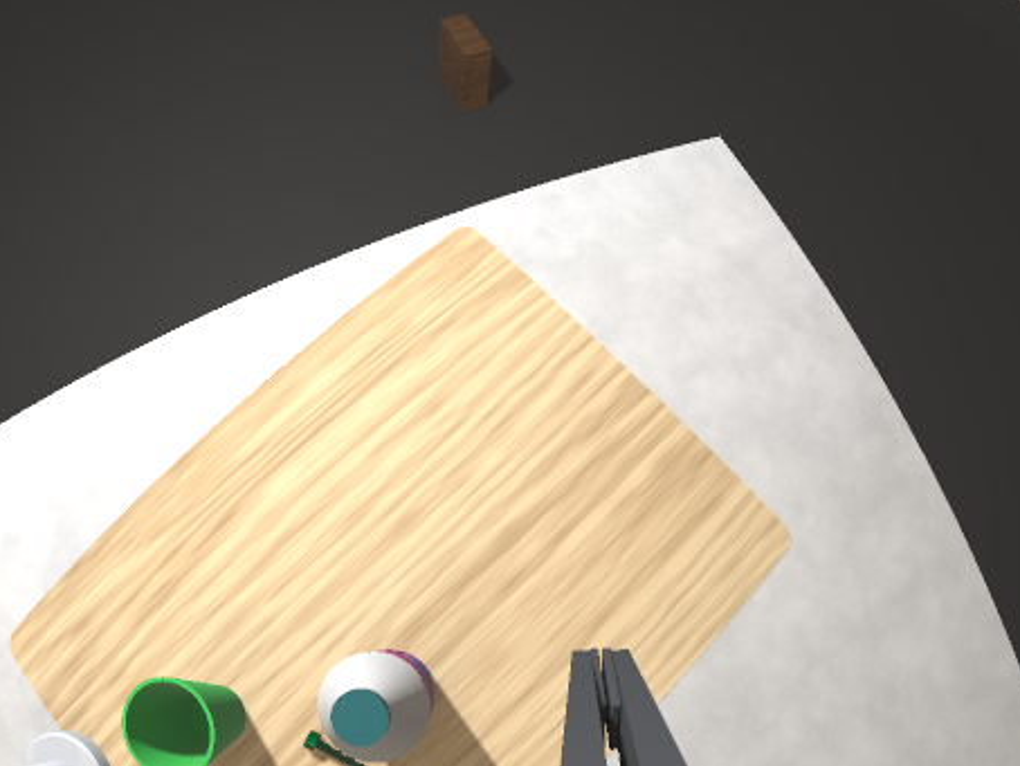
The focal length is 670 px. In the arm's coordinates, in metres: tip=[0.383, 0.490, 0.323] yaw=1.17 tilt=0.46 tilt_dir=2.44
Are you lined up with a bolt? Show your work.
Bolt: at (326, 749)
Going straight down, the gripper lands at: (499, 648)
Gap right in the image ≈ -0.133 m
Gap up in the image ≈ -0.080 m
Image right, in the arm's axes = (cos(yaw), sin(yaw)) = (cos(1.17), sin(1.17)) = (0.390, 0.921)
Image up, in the arm's axes = (-sin(yaw), cos(yaw)) = (-0.921, 0.390)
Move = gap right * image right + gap up * image up = -0.133 * (0.390, 0.921) + (-0.080) * (-0.921, 0.390) = (0.022, -0.154) m
Target = tip + move = (0.383, 0.490) + (0.022, -0.154) = (0.405, 0.336) m
Length of the move = sqrt(0.022^2 + (-0.154)^2) = 0.156 m
Lined up (within 0.02 m)? 0.156 >= 0.02, so no
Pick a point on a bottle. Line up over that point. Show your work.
Bottle: at (369, 713)
Going straight down, the gripper lands at: (499, 648)
Gap right in the image ≈ -0.077 m
Gap up in the image ≈ -0.031 m
Image right, in the arm's axes = (cos(yaw), sin(yaw)) = (cos(1.17), sin(1.17)) = (0.390, 0.921)
Image up, in the arm's axes = (-sin(yaw), cos(yaw)) = (-0.921, 0.390)
Move = gap right * image right + gap up * image up = -0.077 * (0.390, 0.921) + (-0.031) * (-0.921, 0.390) = (-0.001, -0.083) m
Target = tip + move = (0.383, 0.490) + (-0.001, -0.083) = (0.382, 0.407) m
Length of the move = sqrt((-0.001)^2 + (-0.083)^2) = 0.083 m
Lined up before moving (within 0.02 m)? 0.083 >= 0.02, so no
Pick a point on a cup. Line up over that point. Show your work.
Cup: at (180, 724)
Going straight down, the gripper lands at: (499, 648)
Gap right in the image ≈ -0.248 m
Gap up in the image ≈ -0.069 m
Image right, in the arm's axes = (cos(yaw), sin(yaw)) = (cos(1.17), sin(1.17)) = (0.390, 0.921)
Image up, in the arm's axes = (-sin(yaw), cos(yaw)) = (-0.921, 0.390)
Move = gap right * image right + gap up * image up = -0.248 * (0.390, 0.921) + (-0.069) * (-0.921, 0.390) = (-0.033, -0.255) m
Target = tip + move = (0.383, 0.490) + (-0.033, -0.255) = (0.350, 0.235) m
Length of the move = sqrt((-0.033)^2 + (-0.255)^2) = 0.257 m
Lined up before moving (within 0.02 m)? 0.257 >= 0.02, so no
